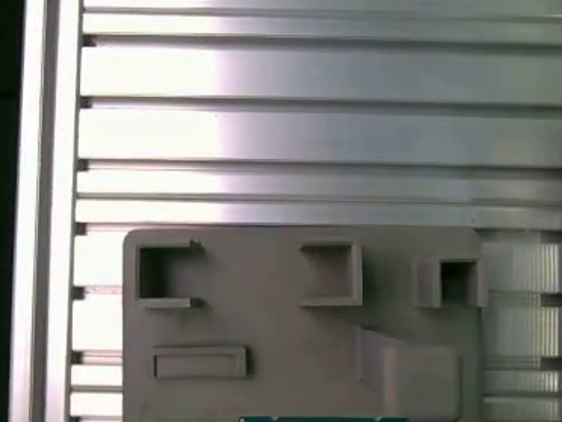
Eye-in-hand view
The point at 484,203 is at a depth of 37.5 cm.
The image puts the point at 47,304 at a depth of 37.0 cm.
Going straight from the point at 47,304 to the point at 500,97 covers 31.3 cm.
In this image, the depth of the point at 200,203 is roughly 37.7 cm.
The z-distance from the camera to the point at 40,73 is 38.5 cm.
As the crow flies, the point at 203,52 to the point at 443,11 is 15.5 cm.
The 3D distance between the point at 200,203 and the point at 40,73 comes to 13.0 cm.
